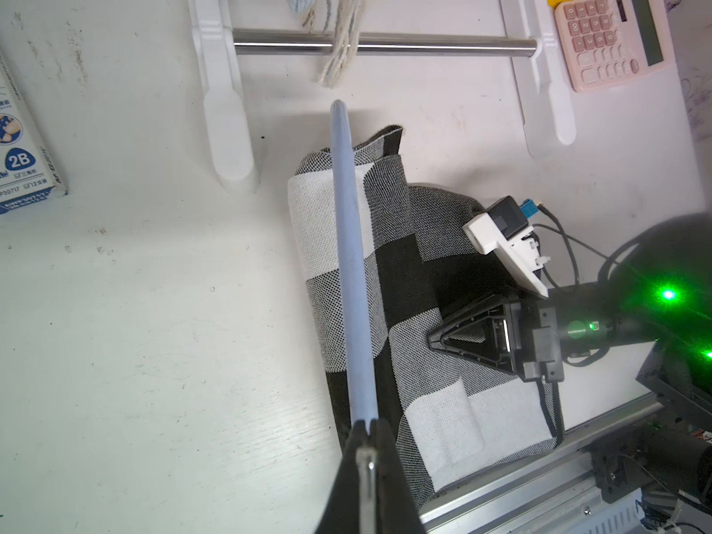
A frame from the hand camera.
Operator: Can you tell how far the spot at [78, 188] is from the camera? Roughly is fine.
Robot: 10 inches from the camera.
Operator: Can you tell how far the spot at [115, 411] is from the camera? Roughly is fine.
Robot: 10 inches from the camera.
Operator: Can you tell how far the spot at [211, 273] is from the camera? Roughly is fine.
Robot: 11 inches from the camera.
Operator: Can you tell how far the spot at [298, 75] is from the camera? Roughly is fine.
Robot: 12 inches from the camera.
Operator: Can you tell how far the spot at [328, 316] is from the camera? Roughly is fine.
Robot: 10 inches from the camera.
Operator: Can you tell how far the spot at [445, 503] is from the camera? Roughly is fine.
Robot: 13 inches from the camera.
